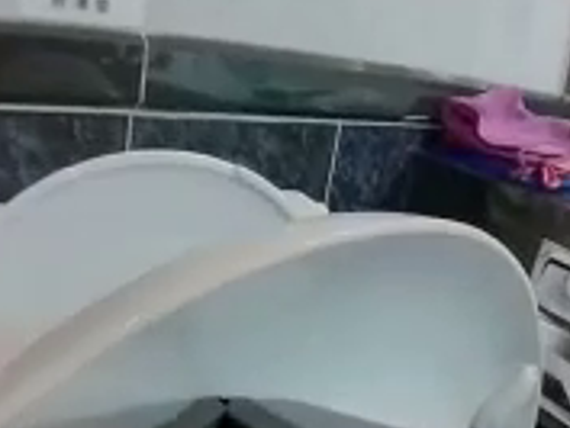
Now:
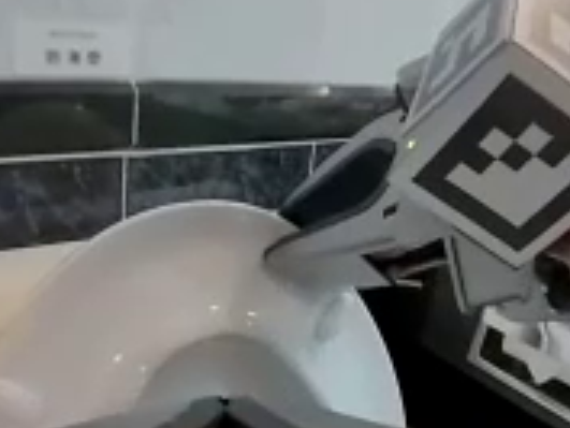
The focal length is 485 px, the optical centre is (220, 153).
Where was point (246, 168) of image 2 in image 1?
[263, 143]
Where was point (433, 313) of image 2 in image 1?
hidden
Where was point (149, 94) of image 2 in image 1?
[160, 51]
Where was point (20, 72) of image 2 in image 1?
[23, 13]
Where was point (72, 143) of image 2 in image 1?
[74, 96]
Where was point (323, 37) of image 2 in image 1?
[354, 11]
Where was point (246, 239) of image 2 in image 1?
moved
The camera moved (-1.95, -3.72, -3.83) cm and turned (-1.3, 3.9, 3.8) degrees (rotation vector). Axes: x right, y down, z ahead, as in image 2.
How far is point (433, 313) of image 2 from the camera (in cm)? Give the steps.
In image 1: hidden, so can't triangulate
Depth by eye ≈ 57.8 cm
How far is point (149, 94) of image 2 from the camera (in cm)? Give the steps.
In image 1: (160, 51)
Lens distortion: small
Corrected for the turn = (160, 51) rotated by (1.3, -3.9, -3.8) degrees = (119, 44)
Shift in y = 44 - 94 = -50 px
Pixels from centre = 44 - 153 = -109 px
Depth = (focal length × move down - pixels from centre × move ahead) / shift = (485 × (-3.72) - (-109) × (-3.83)) / (-50) = (-1804.2 - 417.47) / (-50) = -2221.67 / (-50) = 44.4 cm
